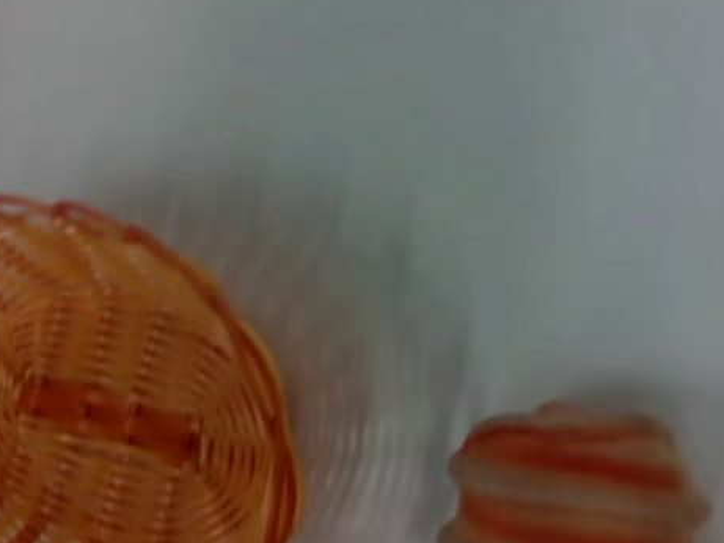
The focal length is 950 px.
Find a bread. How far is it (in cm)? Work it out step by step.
Pixel: (567, 534)
Opposite edges: (443, 530), (701, 530)
Apparent size = 701 − 443 = 258 px
Real size ≈ 6.0 cm
Depth = focal length × real size ÷ apparent size = 950 × 6.0 ÷ 258 = 22.1 cm
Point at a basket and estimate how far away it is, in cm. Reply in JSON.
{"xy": [63, 419], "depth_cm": 33.2}
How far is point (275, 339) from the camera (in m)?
0.304
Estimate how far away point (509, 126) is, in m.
0.273
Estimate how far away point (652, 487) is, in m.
0.218
